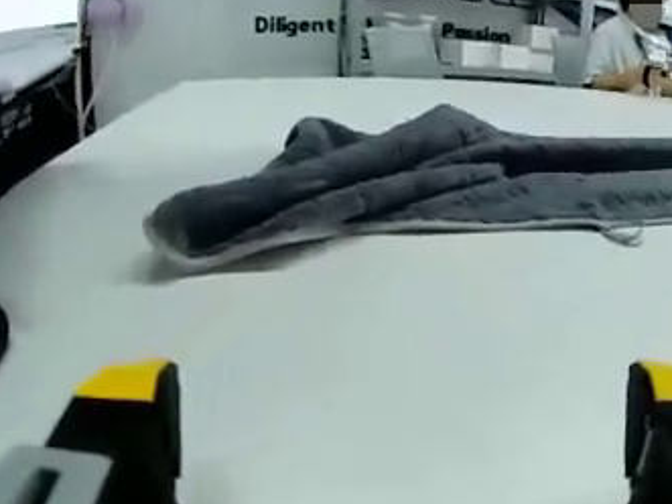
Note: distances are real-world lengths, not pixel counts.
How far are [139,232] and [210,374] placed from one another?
0.528 ft

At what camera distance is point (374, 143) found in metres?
0.331

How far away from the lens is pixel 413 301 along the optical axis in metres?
0.227

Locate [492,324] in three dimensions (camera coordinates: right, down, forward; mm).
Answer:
(77, 38, 205)

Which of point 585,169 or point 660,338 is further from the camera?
point 585,169

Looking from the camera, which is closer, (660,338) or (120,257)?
(660,338)

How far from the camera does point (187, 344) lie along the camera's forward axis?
0.646 feet

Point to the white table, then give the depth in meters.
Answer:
(396, 395), 0.170 meters

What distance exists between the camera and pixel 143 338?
19.8 centimetres

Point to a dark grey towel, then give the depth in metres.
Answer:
(457, 194), 0.317 metres

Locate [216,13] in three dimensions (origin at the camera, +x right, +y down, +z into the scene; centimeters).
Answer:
(-83.2, -145.2, 235.4)

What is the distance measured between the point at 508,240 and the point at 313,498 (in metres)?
0.219

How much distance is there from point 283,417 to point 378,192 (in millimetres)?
178

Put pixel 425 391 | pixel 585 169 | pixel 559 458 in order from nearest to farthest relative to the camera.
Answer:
1. pixel 559 458
2. pixel 425 391
3. pixel 585 169

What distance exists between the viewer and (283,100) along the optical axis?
30.98 inches

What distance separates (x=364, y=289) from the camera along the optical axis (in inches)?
9.35

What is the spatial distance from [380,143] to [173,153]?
26.7cm

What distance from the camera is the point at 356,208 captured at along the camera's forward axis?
281mm

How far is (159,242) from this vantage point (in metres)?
0.224
